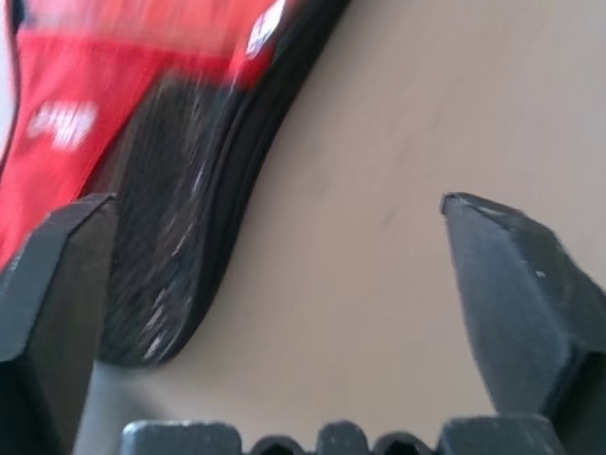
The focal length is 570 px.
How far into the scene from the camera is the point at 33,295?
0.082m

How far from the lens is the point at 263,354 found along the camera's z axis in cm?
22.7

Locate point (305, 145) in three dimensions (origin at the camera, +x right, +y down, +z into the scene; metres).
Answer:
(0.000, -0.035, 0.238)

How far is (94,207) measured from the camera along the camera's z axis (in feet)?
0.358

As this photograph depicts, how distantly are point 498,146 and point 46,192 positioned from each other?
0.593 feet

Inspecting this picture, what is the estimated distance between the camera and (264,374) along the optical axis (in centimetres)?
22.5

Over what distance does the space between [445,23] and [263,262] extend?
0.400 ft

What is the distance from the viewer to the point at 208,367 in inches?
9.10

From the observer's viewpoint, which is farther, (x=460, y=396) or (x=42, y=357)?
(x=460, y=396)

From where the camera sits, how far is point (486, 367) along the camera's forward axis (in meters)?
0.108

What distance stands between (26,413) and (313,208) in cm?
16.2

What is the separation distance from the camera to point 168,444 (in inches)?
2.50

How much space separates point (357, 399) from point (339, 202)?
0.243ft

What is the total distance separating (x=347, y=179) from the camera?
23.1 cm

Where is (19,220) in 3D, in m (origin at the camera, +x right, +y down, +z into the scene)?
(-0.120, -0.003, 0.227)

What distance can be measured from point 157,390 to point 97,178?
92mm

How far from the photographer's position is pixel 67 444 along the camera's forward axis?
0.088m

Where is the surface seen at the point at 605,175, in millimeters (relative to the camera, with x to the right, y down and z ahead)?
(105, -19, 209)

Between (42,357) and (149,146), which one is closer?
(42,357)

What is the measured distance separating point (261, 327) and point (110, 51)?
134 millimetres

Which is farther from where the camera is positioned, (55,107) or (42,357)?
(55,107)
